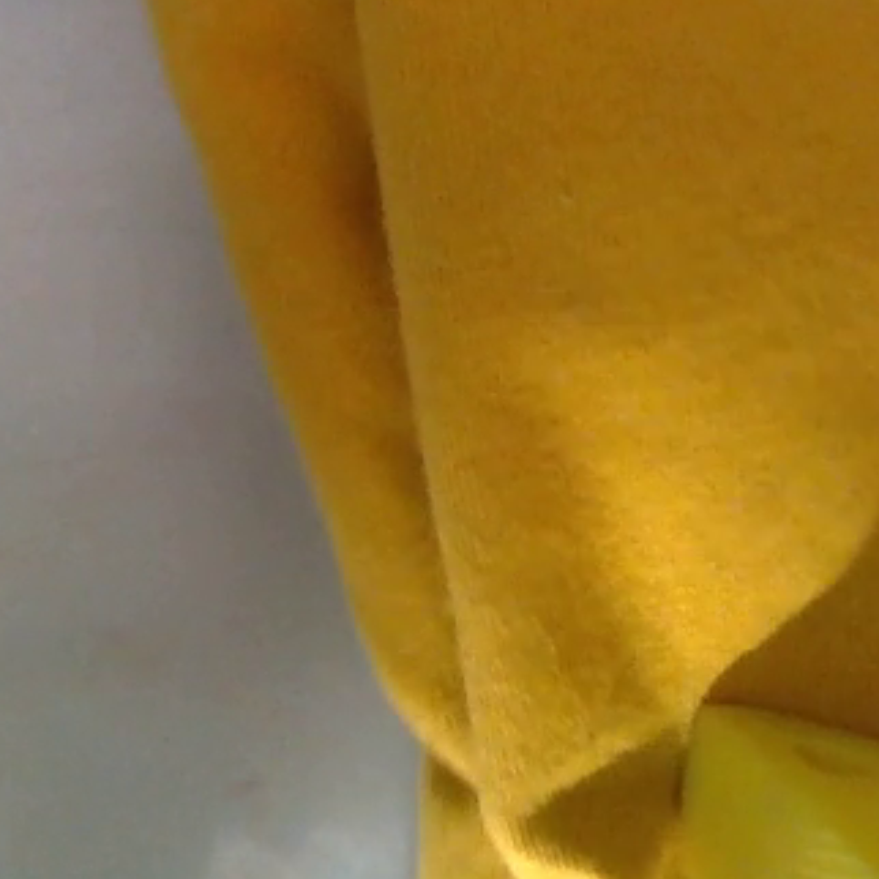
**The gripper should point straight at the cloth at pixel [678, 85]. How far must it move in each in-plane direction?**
2.7 cm to the right and 5.5 cm up to line up with the cloth.

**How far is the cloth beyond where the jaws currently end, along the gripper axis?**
About 1.5 cm along the axis.

